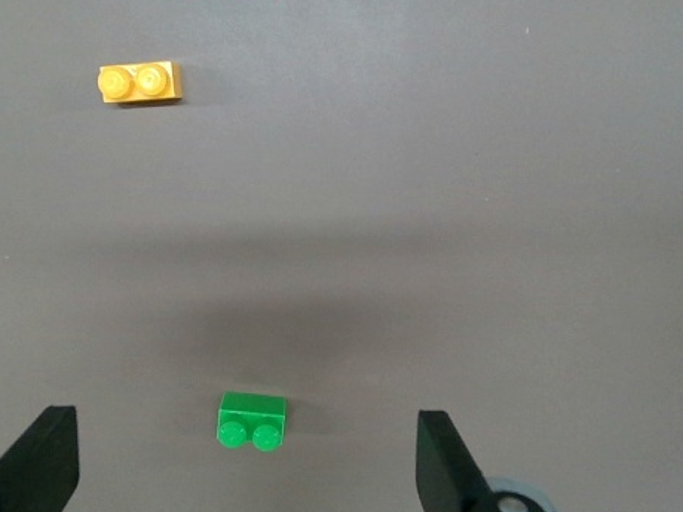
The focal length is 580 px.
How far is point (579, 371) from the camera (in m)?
0.577
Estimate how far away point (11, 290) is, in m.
0.566
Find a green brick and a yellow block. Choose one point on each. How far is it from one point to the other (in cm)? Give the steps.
Green brick: pixel (250, 419), depth ≈ 54.1 cm
Yellow block: pixel (122, 82), depth ≈ 49.8 cm
Gap across the image ≈ 32.7 cm
Depth gap = 54.1 - 49.8 = 4.3 cm
Straight-line distance = sqrt(gap across the image^2 + depth gap^2) = sqrt(32.7^2 + 4.3^2) = 33.0 cm
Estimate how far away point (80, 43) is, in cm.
52.8
